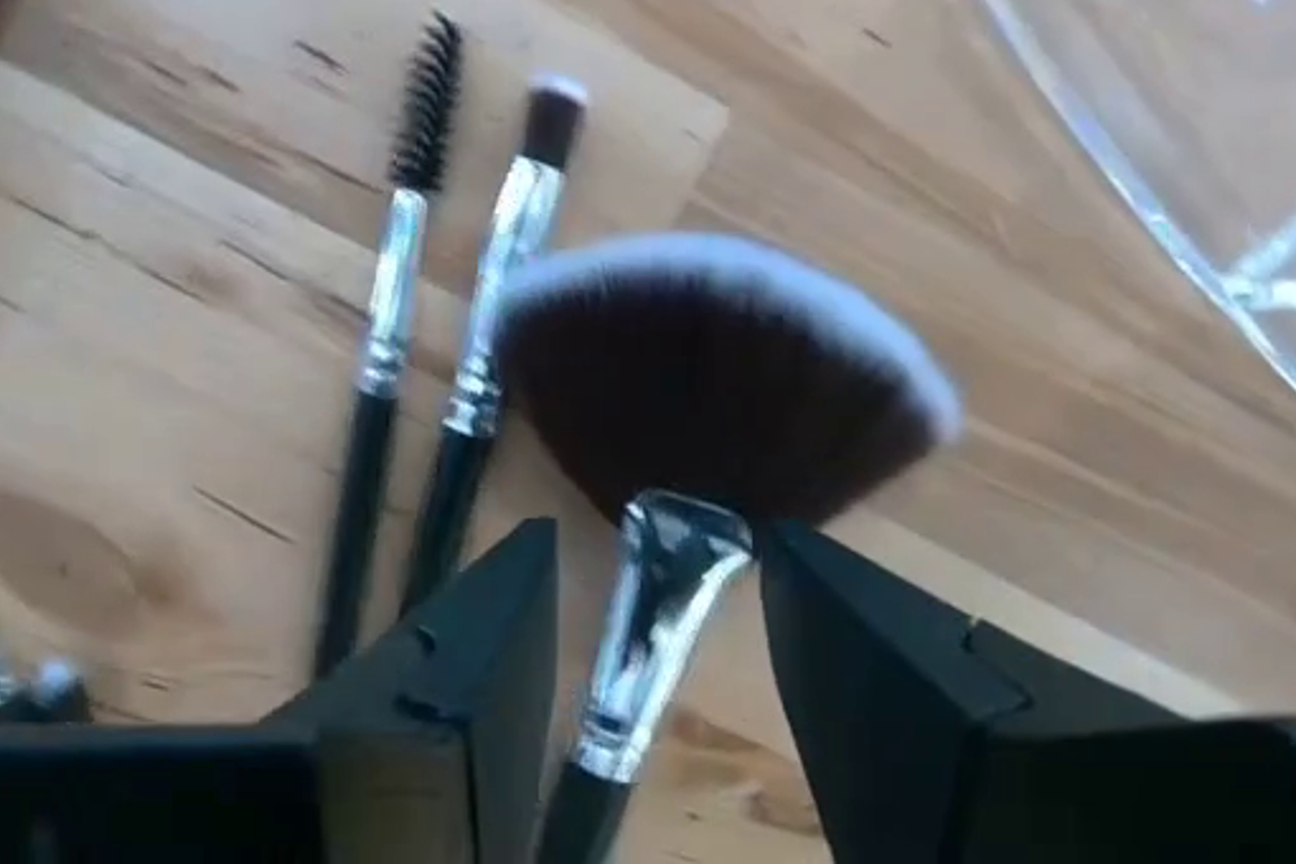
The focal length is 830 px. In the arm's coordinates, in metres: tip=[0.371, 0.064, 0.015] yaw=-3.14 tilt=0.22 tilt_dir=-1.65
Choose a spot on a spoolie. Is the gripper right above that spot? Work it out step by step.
Spoolie: pixel (382, 359)
Where the gripper would land: (662, 514)
Offset right in the image ≈ -0.042 m
Offset up in the image ≈ 0.023 m
Image right, in the arm's axes = (cos(yaw), sin(yaw)) = (cos(-3.14), sin(-3.14)) = (-1.000, -0.002)
Image up, in the arm's axes = (-sin(yaw), cos(yaw)) = (0.002, -1.000)
Move = offset right * image right + offset up * image up = -0.042 * (-1.000, -0.002) + 0.023 * (0.002, -1.000) = (0.042, -0.023) m
Target = tip + move = (0.371, 0.064) + (0.042, -0.023) = (0.413, 0.041) m
Distance to move = sqrt(0.042^2 + (-0.023)^2) = 0.048 m
Lined up (within 0.02 m)? 0.048 >= 0.02, so no
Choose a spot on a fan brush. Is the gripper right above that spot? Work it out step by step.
Fan brush: pixel (712, 407)
Where the gripper would land: (662, 514)
Offset right in the image ≈ 0.008 m
Offset up in the image ≈ 0.017 m
Image right, in the arm's axes = (cos(yaw), sin(yaw)) = (cos(-3.14), sin(-3.14)) = (-1.000, -0.002)
Image up, in the arm's axes = (-sin(yaw), cos(yaw)) = (0.002, -1.000)
Move = offset right * image right + offset up * image up = 0.008 * (-1.000, -0.002) + 0.017 * (0.002, -1.000) = (-0.008, -0.017) m
Target = tip + move = (0.371, 0.064) + (-0.008, -0.017) = (0.363, 0.047) m
Distance to move = sqrt((-0.008)^2 + (-0.017)^2) = 0.019 m
Lined up (within 0.02 m)? 0.019 < 0.02, so yes
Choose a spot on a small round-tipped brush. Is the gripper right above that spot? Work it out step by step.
Small round-tipped brush: pixel (506, 242)
Where the gripper would land: (662, 514)
Offset right in the image ≈ -0.023 m
Offset up in the image ≈ 0.041 m
Image right, in the arm's axes = (cos(yaw), sin(yaw)) = (cos(-3.14), sin(-3.14)) = (-1.000, -0.002)
Image up, in the arm's axes = (-sin(yaw), cos(yaw)) = (0.002, -1.000)
Move = offset right * image right + offset up * image up = -0.023 * (-1.000, -0.002) + 0.041 * (0.002, -1.000) = (0.023, -0.041) m
Target = tip + move = (0.371, 0.064) + (0.023, -0.041) = (0.394, 0.023) m
Distance to move = sqrt(0.023^2 + (-0.041)^2) = 0.047 m
Lined up (within 0.02 m)? 0.047 >= 0.02, so no
